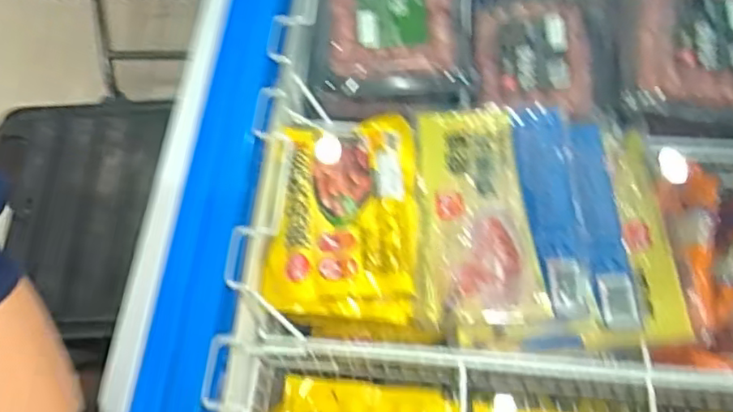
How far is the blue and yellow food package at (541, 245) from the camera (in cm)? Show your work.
Endpoints: (529, 109), (529, 347)
Actual span ≈ 27.0 cm
Span in pixels = 347 - 109 = 238 px
Focal length ≈ 610 px
Distance from the camera = focal length × actual span / span in pixels = 610 × 27.0 / 238 = 69.2 cm
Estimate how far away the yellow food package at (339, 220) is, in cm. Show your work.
Endpoints: (387, 114), (387, 323)
Actual span ≈ 23.1 cm
Span in pixels = 323 - 114 = 209 px
Distance from the camera = focal length × actual span / span in pixels = 610 × 23.1 / 209 = 67.4 cm
